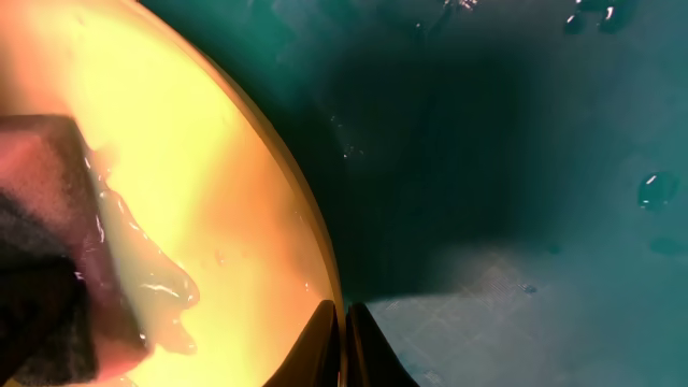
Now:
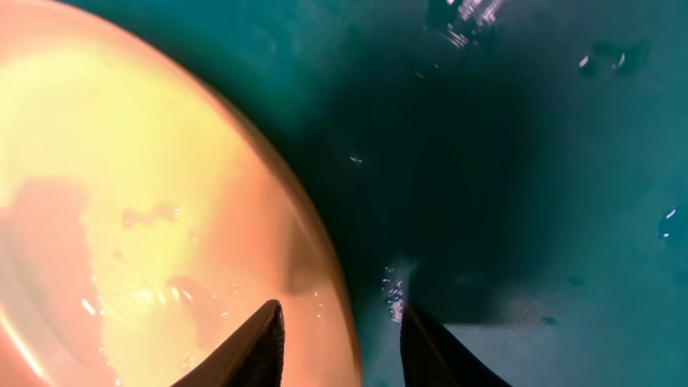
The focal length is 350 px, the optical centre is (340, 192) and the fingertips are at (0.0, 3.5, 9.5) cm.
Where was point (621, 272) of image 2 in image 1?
[601, 239]
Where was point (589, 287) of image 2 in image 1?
[568, 255]
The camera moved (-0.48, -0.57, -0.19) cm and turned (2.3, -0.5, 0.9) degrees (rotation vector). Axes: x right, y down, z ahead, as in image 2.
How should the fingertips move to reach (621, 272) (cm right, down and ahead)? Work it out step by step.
Match in image 1: (601, 239)
Lens distortion: small
Corrected for the turn = (601, 239) rotated by (-2.3, 0.5, -0.9) degrees = (608, 250)
Shift in y = 250 - 272 = -22 px
Pixels from centre = 250 - 192 = 58 px
Depth = (focal length * move down - pixels from centre * move ahead) / shift = (350 * (-0.57) - 58 * (-0.19)) / (-22) = (-199.5 - (-11.02)) / (-22) = -188.48 / (-22) = 8.6 cm
Right of the camera = (x - centre x) * depth / focal length = (621 - 340) * 8.6 / 350 = 6.9 cm
Down from the camera = (y - centre y) * depth / focal length = (272 - 192) * 8.6 / 350 = 2.0 cm
From the fingertips = (right, down, depth) - fingertips = (6.9, 2.0, 8.6) - (0.0, 3.5, 9.5) = (6.9, -1.5, -0.9) cm
Between the fingers? no
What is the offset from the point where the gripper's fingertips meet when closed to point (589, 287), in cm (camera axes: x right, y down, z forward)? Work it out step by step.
Match in image 1: (568, 255)
Lens distortion: small
Corrected for the turn = (568, 255) rotated by (-2.3, 0.5, -0.9) degrees = (575, 266)
Shift in y = 266 - 287 = -21 px
Pixels from centre = 266 - 192 = 74 px
Depth = (focal length * move down - pixels from centre * move ahead) / shift = (350 * (-0.57) - 74 * (-0.19)) / (-21) = (-199.5 - (-14.06)) / (-21) = -185.44 / (-21) = 8.8 cm
Right of the camera = (x - centre x) * depth / focal length = (589 - 340) * 8.8 / 350 = 6.3 cm
Down from the camera = (y - centre y) * depth / focal length = (287 - 192) * 8.8 / 350 = 2.4 cm
From the fingertips = (right, down, depth) - fingertips = (6.3, 2.4, 8.8) - (0.0, 3.5, 9.5) = (6.3, -1.1, -0.7) cm
Between the fingers? no
